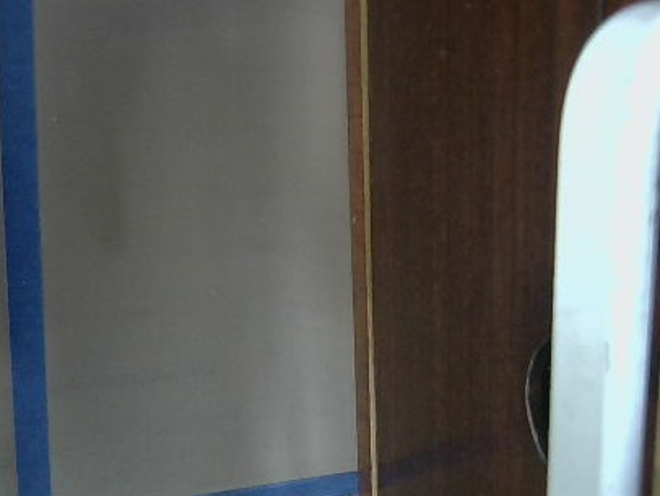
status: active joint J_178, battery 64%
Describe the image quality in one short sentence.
The image is dim and slightly soft, with the pale object on the right overexposed and blurry.
Distance of point column 368, row 270 from the lens, in cm?
26.0 centimetres.
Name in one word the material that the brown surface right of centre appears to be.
Wood
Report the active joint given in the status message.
J_178
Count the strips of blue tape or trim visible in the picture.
Two
